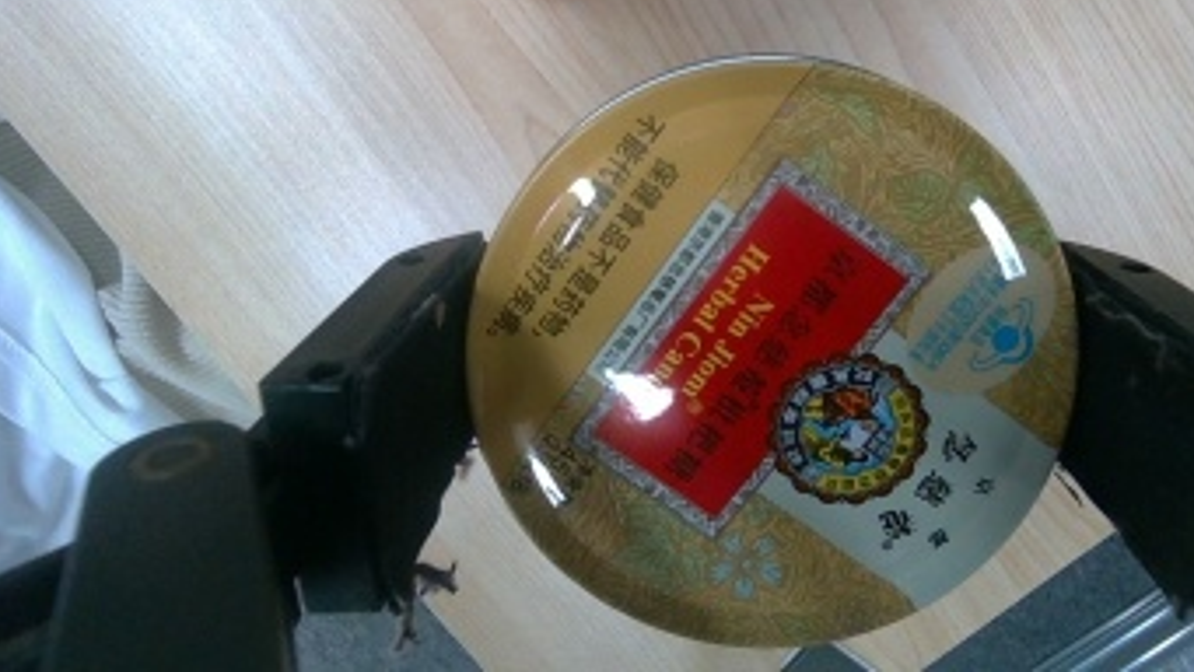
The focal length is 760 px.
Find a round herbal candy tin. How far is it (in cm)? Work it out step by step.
Position in the image: (772, 348)
Opposite edges: (470, 350), (1073, 350)
Apparent size = 1073 - 470 = 603 px
Physical size ≈ 6.6 cm
Distance = focal length * physical size / apparent size = 760 * 6.6 / 603 = 8.3 cm
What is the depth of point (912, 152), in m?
0.079
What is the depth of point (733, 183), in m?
0.079
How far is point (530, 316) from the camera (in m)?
0.083
